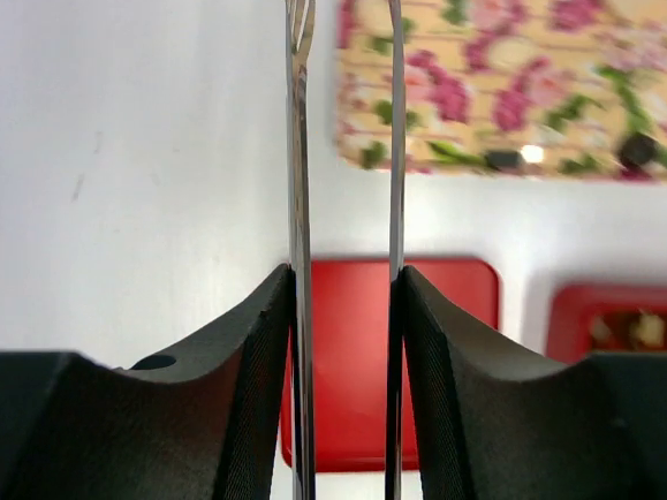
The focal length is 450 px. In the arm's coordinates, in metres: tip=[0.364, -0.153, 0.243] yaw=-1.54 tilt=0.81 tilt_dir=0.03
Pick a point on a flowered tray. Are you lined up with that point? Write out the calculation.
Flowered tray: at (609, 97)
Spot straight below the gripper: (346, 230)
Offset right in the image ≈ 0.207 m
Offset up in the image ≈ 0.107 m
Image right, in the arm's axes = (cos(yaw), sin(yaw)) = (cos(-1.54), sin(-1.54)) = (0.031, -1.000)
Image up, in the arm's axes = (-sin(yaw), cos(yaw)) = (1.000, 0.031)
Move = offset right × image right + offset up × image up = 0.207 × (0.031, -1.000) + 0.107 × (1.000, 0.031) = (0.113, -0.204) m
New position = tip + move = (0.364, -0.153) + (0.113, -0.204) = (0.477, -0.357) m
Length of the move = √(0.113² + (-0.204)²) = 0.233 m
Lined up (within 0.02 m)? 0.233 ≥ 0.02, so no
